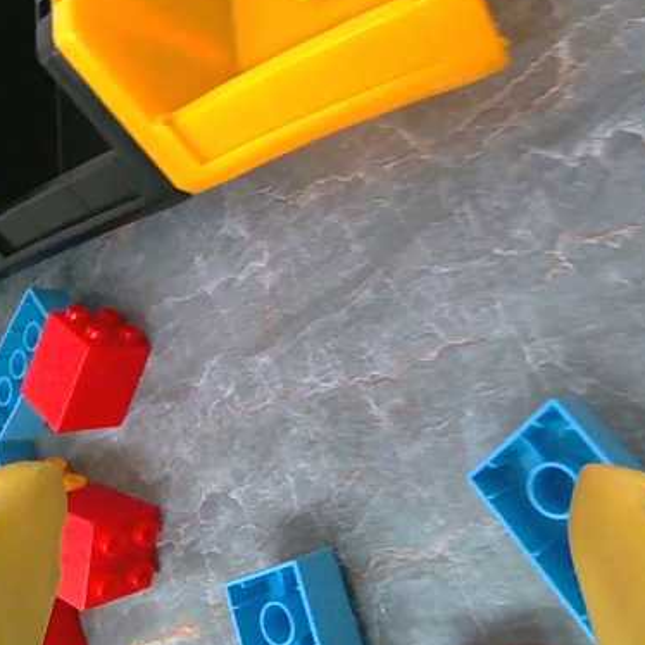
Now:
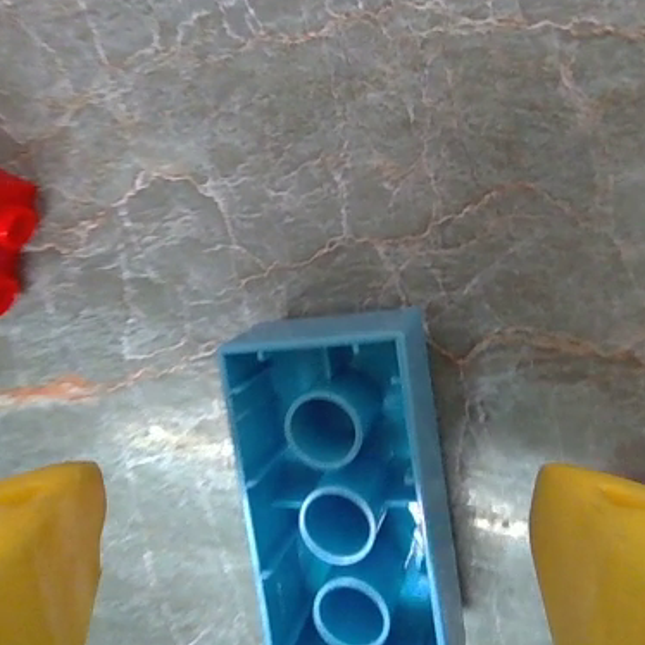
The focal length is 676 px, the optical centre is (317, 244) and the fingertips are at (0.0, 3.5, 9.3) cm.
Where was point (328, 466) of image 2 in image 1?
out of view
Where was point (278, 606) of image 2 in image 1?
out of view
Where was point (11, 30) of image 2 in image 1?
[140, 425]
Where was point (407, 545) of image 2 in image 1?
out of view
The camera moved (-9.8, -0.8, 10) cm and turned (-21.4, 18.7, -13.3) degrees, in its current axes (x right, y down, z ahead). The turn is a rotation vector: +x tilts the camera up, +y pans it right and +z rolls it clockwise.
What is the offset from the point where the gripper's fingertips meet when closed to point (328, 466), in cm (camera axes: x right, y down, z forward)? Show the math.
In image 1: out of view, so can't triangulate
Depth ≈ 11.0 cm
Right of the camera = (x − centre x) × depth / focal length = (328 − 317) × 11.0 / 676 = 0.2 cm
Down from the camera = (y − centre y) × depth / focal length = (466 − 244) × 11.0 / 676 = 3.6 cm
Offset = (right, down, depth) − fingertips = (0.2, 3.6, 11.0) − (0.0, 3.5, 9.3) = (0.2, 0.1, 1.7) cm
Between the fingers? maybe
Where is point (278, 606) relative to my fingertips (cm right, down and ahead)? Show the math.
In image 1: out of view, so can't triangulate
Depth ≈ 11.7 cm
Right of the camera = (x − centre x) × depth / focal length = (278 − 317) × 11.7 / 676 = -0.7 cm
Down from the camera = (y − centre y) × depth / focal length = (606 − 244) × 11.7 / 676 = 6.3 cm
Offset = (right, down, depth) − fingertips = (-0.7, 6.3, 11.7) − (0.0, 3.5, 9.3) = (-0.7, 2.8, 2.4) cm
Between the fingers? no
